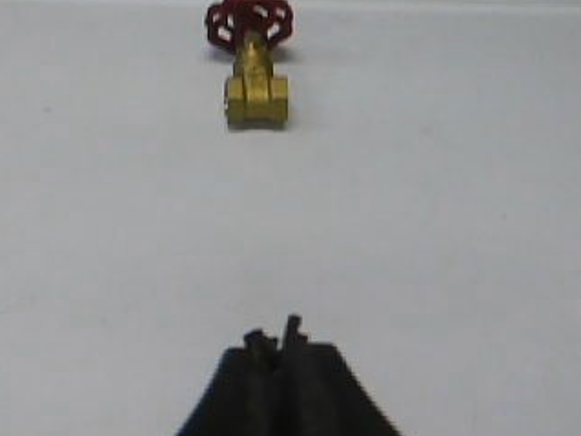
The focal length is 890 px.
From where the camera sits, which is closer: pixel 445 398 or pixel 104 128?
pixel 445 398

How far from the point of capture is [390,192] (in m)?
0.475

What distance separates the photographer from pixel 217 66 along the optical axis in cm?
52.8

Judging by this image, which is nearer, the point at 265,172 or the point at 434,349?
the point at 434,349

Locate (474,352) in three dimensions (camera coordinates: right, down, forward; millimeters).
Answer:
(84, 62, 412)

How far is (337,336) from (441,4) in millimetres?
276

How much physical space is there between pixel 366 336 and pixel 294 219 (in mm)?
76

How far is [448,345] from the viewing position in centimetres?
41.3

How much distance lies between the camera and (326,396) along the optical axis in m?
0.106

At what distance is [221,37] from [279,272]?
6.47 inches

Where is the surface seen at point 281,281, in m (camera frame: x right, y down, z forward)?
(-0.004, 0.031, 0.429)

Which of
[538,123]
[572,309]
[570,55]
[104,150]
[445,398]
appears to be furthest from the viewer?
[570,55]

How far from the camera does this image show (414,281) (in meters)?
0.436

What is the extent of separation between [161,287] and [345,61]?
0.663ft

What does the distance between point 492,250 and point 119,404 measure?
20.0cm

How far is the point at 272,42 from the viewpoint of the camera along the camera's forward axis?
1.730ft

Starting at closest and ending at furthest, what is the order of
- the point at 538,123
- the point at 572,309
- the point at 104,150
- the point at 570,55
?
the point at 572,309
the point at 104,150
the point at 538,123
the point at 570,55

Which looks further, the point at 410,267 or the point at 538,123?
the point at 538,123

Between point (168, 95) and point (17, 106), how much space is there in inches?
3.28

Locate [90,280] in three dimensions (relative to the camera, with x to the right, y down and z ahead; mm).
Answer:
(-94, 29, 417)

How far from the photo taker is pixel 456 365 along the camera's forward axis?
0.406 meters

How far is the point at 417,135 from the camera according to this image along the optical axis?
50.7 centimetres

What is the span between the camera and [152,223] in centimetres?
44.4
